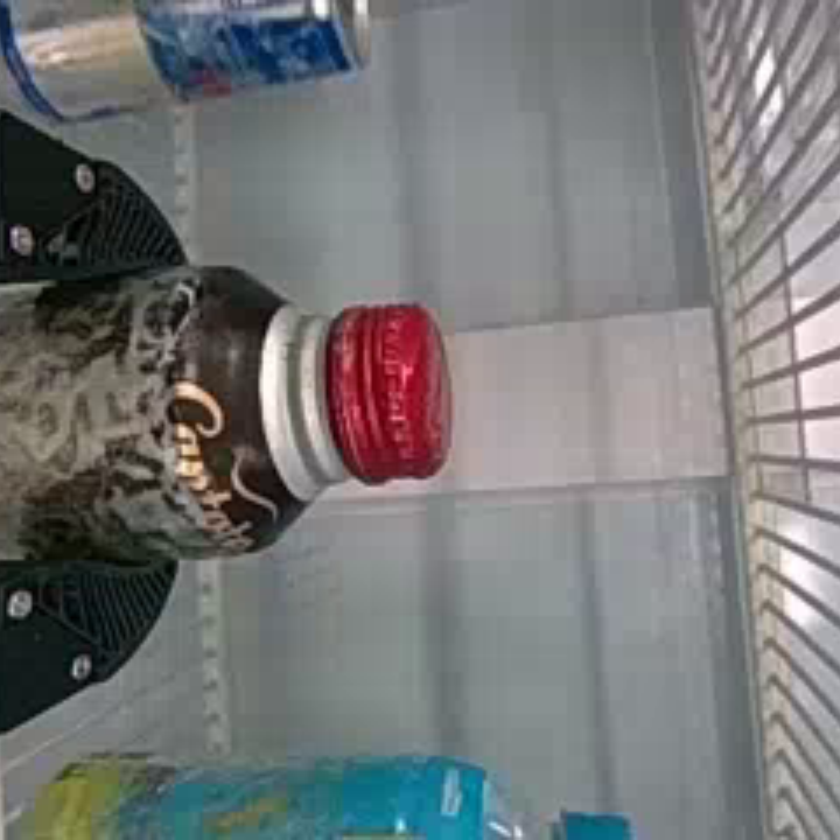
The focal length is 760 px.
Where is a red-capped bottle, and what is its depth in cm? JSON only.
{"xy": [120, 421], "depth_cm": 12.8}
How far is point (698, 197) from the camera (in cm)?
38.7
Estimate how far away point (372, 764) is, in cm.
25.6
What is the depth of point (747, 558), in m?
0.36
